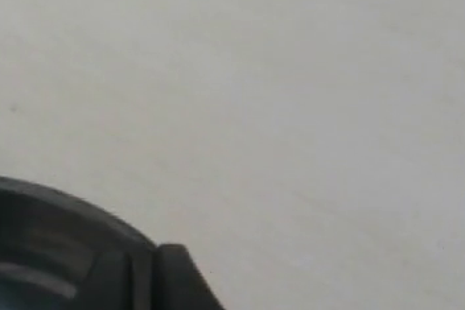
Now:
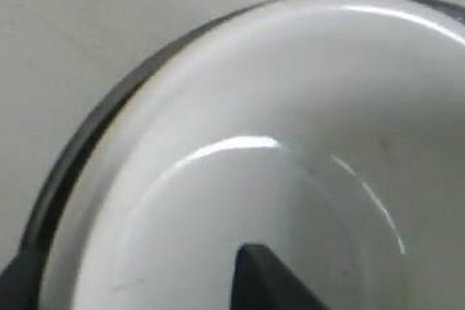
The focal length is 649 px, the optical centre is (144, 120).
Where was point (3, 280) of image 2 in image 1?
on the gripper
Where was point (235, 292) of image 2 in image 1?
on the gripper
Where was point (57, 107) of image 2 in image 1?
out of view
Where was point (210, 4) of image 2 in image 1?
out of view
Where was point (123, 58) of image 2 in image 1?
out of view
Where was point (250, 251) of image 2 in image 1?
on the gripper
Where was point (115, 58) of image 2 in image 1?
out of view
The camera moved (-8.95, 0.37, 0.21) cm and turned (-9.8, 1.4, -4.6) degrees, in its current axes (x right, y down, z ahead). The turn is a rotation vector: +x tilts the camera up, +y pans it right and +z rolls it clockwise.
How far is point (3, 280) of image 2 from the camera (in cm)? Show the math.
Same point in image 1: it moves with the camera, so can't triangulate
Depth by eye ~ 10.1 cm
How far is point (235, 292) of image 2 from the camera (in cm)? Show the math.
Same point in image 1: it moves with the camera, so can't triangulate
Depth by eye ~ 11.3 cm
